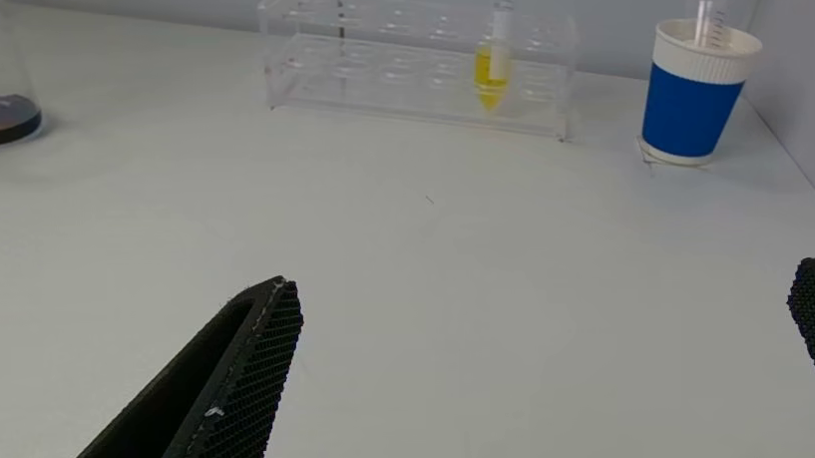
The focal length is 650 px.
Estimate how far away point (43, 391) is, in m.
0.27
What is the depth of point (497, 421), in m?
0.28
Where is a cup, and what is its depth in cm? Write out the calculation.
Location: (700, 74)
Edges: (680, 163), (707, 45)
Size in the image = √((707 − 680)² + (163 − 45)²) = 121 px
Actual size ≈ 8.9 cm
Depth = focal length × actual size ÷ size in the image = 650 × 8.9 ÷ 121 = 47.8 cm
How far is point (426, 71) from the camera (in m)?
0.59
